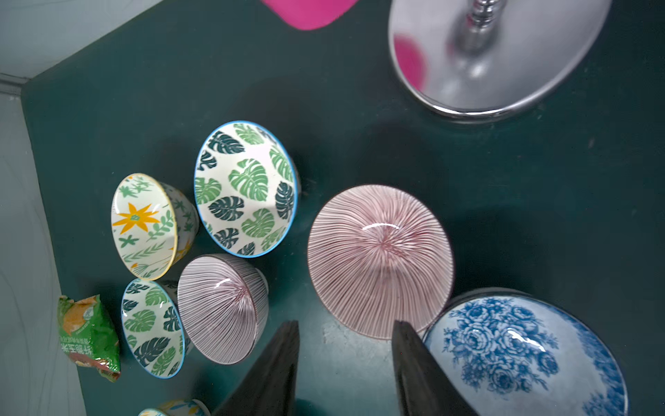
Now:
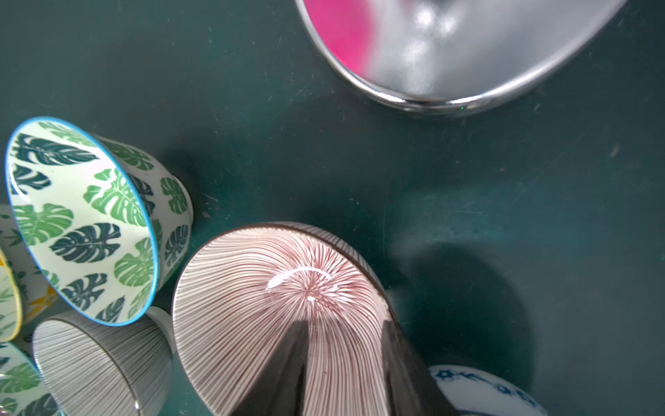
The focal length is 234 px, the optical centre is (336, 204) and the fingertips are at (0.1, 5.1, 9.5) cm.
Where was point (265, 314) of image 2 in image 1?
[353, 261]
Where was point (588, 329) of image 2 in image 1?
[591, 268]
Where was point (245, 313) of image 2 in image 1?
[340, 259]
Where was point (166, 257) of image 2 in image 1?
[282, 215]
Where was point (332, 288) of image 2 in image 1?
[400, 240]
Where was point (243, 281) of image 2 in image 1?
[340, 235]
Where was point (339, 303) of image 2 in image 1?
[405, 250]
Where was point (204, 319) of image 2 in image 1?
[314, 257]
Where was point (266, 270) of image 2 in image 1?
[354, 229]
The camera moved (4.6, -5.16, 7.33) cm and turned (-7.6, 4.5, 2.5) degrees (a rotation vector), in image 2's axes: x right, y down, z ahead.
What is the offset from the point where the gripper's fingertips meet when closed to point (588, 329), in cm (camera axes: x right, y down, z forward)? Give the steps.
Same point in image 1: (591, 268)
Lens distortion: small
Without the rotation = (591, 268) rotated by (7.6, -4.5, -2.5) degrees = (551, 222)
Shift in y = 222 - 329 = -107 px
Pixels from centre = 222 - 204 = 18 px
Depth = (focal length × move down - pixels from centre × move ahead) / shift = (234 × (-5.16) - 18 × 7.33) / (-107) = (-1207.44 - 131.94) / (-107) = -1339.38 / (-107) = 12.5 cm
Right of the camera ≈ 13.5 cm
Down from the camera ≈ 6.3 cm
From the fingertips = (right, down, depth) - fingertips = (13.5, 6.3, 12.5) - (0.1, 5.1, 9.5) = (13.4, 1.2, 3.0) cm
Between the fingers? no
